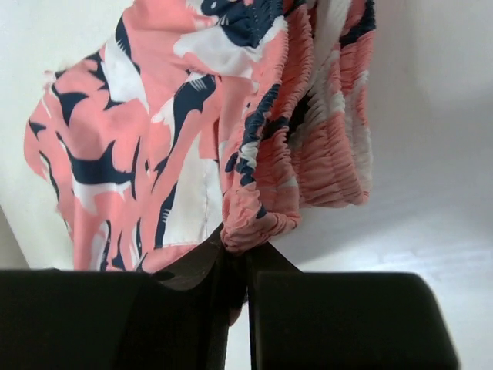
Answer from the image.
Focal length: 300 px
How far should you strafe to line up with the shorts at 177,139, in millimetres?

Around 47 mm left.

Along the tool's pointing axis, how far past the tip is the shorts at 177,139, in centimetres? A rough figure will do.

8 cm forward.

